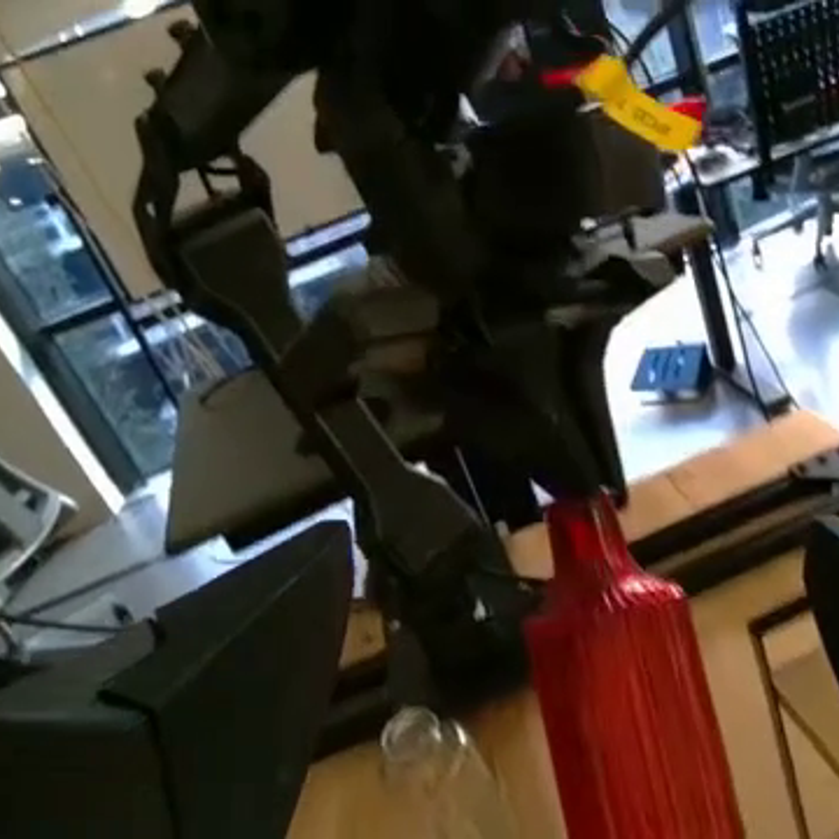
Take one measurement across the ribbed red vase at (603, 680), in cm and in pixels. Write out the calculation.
Physical span ~ 5.7 cm
Edges: (538, 695), (699, 658)
Apparent span = sqrt((699 - 538)**2 + (695 - 658)**2) = 165 px
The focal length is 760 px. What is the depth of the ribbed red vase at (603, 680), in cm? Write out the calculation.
Distance = focal length * physical span / apparent span = 760 * 5.7 / 165 = 26.3 cm
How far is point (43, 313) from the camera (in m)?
3.36
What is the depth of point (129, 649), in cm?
6.6
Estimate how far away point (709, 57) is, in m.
3.36
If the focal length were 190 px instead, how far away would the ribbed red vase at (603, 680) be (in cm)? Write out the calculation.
Distance = focal length * physical span / apparent span = 190 * 5.7 / 165 = 6.6 cm
